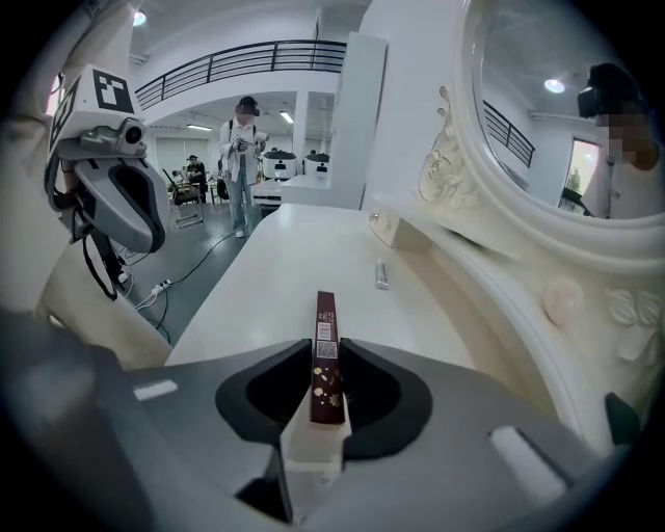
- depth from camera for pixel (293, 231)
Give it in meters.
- 0.354 m
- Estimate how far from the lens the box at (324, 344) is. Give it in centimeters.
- 11.3 cm
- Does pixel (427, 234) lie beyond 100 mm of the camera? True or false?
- true
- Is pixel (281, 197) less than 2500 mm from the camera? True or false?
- true
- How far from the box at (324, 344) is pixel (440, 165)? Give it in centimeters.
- 40.9 cm
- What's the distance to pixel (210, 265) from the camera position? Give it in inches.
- 53.0 in
